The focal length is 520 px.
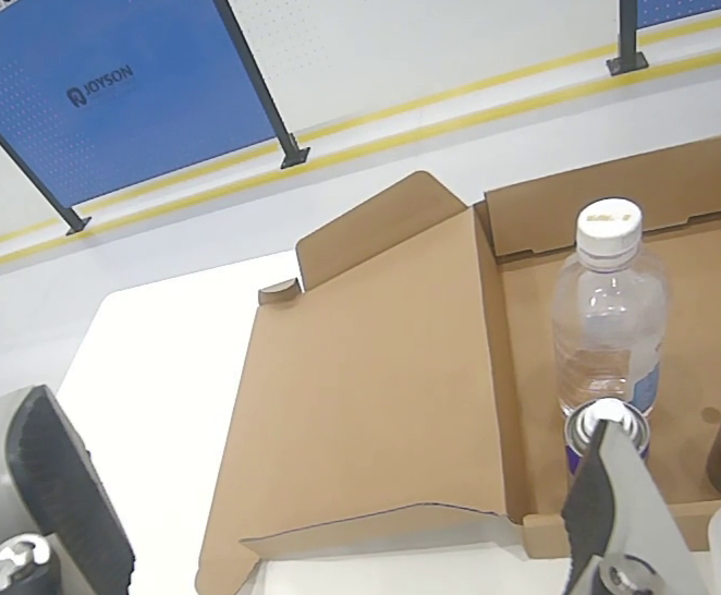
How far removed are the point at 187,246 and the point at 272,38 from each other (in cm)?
97.0

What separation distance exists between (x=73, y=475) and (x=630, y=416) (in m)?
0.270

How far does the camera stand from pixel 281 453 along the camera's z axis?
0.445 m

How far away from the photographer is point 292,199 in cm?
244.3

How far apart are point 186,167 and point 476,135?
153.7cm

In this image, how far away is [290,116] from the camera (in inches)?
104.96

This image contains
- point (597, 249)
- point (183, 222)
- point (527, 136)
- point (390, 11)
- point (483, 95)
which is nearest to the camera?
point (597, 249)

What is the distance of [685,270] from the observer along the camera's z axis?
0.464 m

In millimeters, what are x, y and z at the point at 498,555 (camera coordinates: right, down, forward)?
(98, 180, 349)

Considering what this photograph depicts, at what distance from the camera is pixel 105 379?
24.92 inches

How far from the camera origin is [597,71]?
2.302m

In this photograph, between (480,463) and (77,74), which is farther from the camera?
(77,74)

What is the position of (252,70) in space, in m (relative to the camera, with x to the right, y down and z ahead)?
(-0.491, -1.016, 2.508)

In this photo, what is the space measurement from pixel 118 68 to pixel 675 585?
296.9cm

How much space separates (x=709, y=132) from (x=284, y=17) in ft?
5.458

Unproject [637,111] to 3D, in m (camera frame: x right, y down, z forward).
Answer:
(0.990, -0.660, 2.033)

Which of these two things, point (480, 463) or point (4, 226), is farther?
point (4, 226)

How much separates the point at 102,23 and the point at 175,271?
1.128 m

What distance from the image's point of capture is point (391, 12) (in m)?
2.307

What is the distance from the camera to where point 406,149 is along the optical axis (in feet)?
7.869

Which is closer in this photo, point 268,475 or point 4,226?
point 268,475

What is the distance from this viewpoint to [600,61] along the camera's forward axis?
2336 millimetres

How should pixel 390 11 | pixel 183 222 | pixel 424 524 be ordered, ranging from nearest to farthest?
pixel 424 524 → pixel 390 11 → pixel 183 222
